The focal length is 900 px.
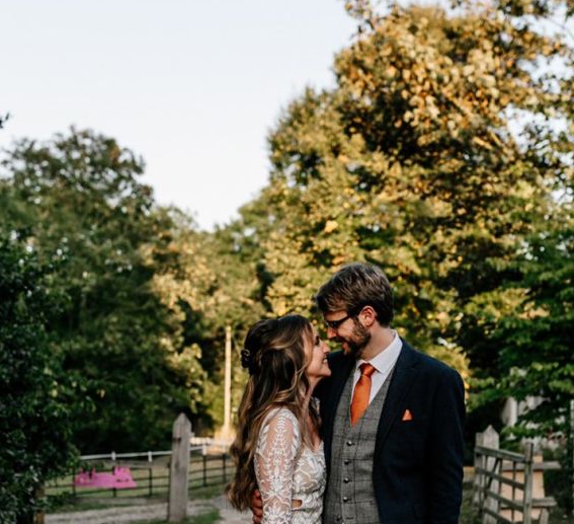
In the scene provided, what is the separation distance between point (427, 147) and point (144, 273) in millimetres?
15689

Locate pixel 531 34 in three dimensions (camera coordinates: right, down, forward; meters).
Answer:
(5.77, -5.34, 20.81)

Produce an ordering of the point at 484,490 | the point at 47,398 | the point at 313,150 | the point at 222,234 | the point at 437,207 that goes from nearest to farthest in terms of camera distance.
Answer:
the point at 47,398, the point at 484,490, the point at 437,207, the point at 313,150, the point at 222,234

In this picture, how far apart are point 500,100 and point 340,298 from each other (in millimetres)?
17838

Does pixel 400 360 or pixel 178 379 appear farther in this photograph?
pixel 178 379

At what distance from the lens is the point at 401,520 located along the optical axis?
3.84 m

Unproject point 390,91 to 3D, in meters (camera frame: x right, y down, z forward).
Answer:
(3.21, -5.28, 27.68)

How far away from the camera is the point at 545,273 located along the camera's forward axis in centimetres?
1558

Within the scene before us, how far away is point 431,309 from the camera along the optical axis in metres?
28.8

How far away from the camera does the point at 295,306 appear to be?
30005 mm

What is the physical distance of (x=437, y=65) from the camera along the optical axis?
66.2ft

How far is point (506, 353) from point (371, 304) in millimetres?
13260

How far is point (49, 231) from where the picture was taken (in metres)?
34.6

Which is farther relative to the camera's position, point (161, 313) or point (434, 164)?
point (161, 313)

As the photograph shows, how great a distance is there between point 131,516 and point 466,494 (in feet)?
26.9

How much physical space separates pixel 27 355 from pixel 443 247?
17576 millimetres

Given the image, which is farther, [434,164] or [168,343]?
[168,343]

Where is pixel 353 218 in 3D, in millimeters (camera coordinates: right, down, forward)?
(2182, -1422, 29250)

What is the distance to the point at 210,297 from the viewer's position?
141ft

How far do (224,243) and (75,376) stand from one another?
129 feet

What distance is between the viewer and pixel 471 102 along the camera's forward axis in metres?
20.7

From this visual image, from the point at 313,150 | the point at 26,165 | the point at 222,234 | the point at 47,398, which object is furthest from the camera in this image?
the point at 222,234

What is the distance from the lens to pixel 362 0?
72.7 feet
